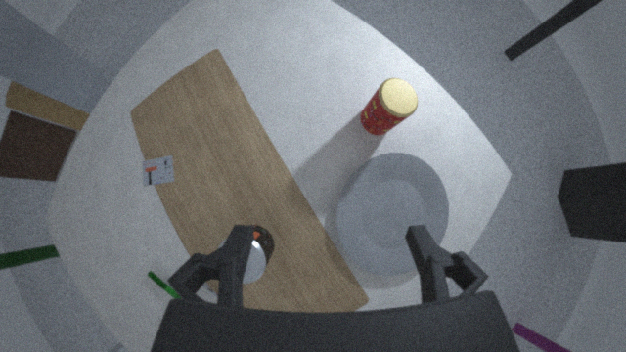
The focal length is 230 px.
Question: Which object lies further away from the lens, the card located at (157,170) or the can located at (388,107)?
Answer: the card

Question: farther from camera: the point at (527,154) or the plate located at (389,211)?
Answer: the point at (527,154)

Question: Is the distance from the camera to the point at (392,21) smaller than the distance from the camera to the bolt located at (162,285)? Write 1 for yes and 0 for no.
Answer: 0

Question: Can you measure the bolt located at (162,285) to the can located at (388,107)? Use inches.
Answer: 21.4 inches

Question: The point at (407,50) is further than the point at (107,243) by how much? Use inches.
Answer: 39.0 inches

Question: What is the depth value of the point at (356,291)? Use inches.
Answer: 15.8 inches

Question: Could you estimate how far the point at (484,172) is from the camera? Use inches.
Answer: 17.0 inches

